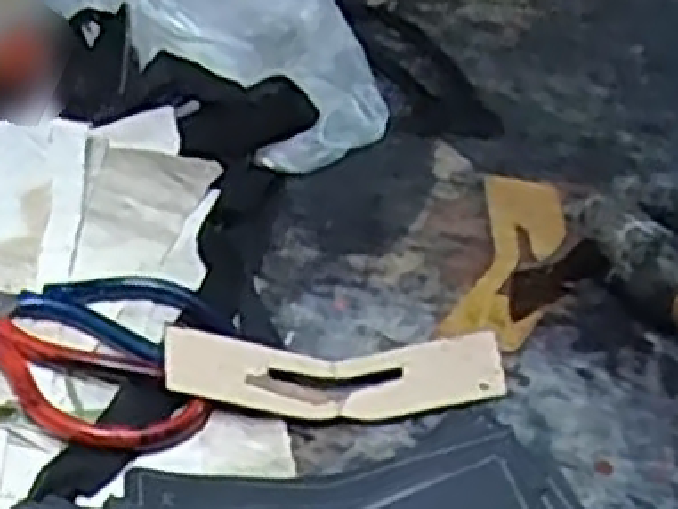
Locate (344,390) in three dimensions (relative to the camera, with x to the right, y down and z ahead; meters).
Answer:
(0.002, 0.057, 0.470)

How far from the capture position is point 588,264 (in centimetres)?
53.2

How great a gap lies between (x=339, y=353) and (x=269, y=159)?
154mm

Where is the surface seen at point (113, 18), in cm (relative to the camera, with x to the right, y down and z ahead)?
(-13.4, -13.9, 65.8)

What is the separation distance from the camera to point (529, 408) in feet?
1.560

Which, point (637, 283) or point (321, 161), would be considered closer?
point (637, 283)

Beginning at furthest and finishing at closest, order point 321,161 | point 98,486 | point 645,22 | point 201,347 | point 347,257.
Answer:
point 645,22, point 321,161, point 347,257, point 201,347, point 98,486

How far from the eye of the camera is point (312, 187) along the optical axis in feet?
1.995

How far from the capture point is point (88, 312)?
49.2 centimetres

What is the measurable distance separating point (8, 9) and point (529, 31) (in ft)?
1.097

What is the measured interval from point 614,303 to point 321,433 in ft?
0.514

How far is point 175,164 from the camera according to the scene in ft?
1.964

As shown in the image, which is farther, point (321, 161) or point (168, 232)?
point (321, 161)

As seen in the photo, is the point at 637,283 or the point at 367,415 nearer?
the point at 367,415

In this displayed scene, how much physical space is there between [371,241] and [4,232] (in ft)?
0.599

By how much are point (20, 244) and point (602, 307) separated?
0.899 ft

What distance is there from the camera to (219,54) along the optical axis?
2.193 feet

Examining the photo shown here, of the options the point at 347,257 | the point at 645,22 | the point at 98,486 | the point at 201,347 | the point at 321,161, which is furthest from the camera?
the point at 645,22

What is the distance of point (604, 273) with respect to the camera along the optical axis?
0.530 metres

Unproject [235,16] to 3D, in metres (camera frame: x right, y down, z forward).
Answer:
(-0.066, -0.149, 0.712)

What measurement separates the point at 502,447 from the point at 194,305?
15.8 cm

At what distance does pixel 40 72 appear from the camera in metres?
0.632

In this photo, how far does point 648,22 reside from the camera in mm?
753
